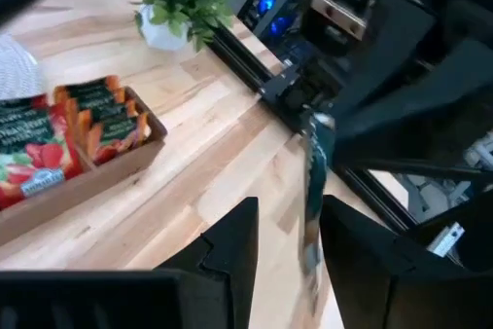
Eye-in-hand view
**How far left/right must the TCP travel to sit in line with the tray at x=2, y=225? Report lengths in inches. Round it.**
8 to the left

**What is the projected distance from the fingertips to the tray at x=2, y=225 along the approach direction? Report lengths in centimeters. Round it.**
9

